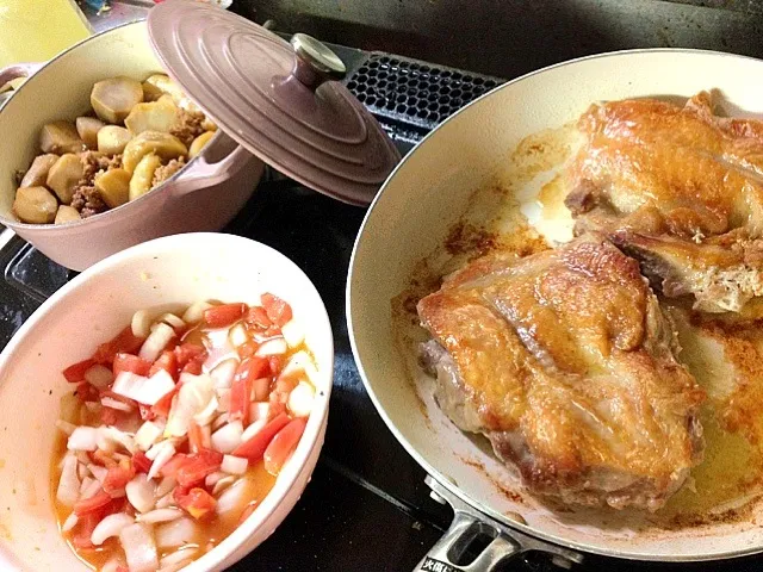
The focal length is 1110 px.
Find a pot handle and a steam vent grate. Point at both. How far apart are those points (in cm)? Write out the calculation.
Pot handle: pixel (210, 172), depth: about 79.4 cm
Steam vent grate: pixel (415, 89), depth: about 96.3 cm
Offset across the image: about 17.5 cm
Depth offset = 96.3 - 79.4 = 16.9 cm
Total distance = sqrt(offset across the image^2 + depth offset^2) = sqrt(17.5^2 + 16.9^2) = 24.3 cm
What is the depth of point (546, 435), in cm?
66.0
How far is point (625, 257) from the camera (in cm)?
72.0
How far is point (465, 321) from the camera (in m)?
0.70
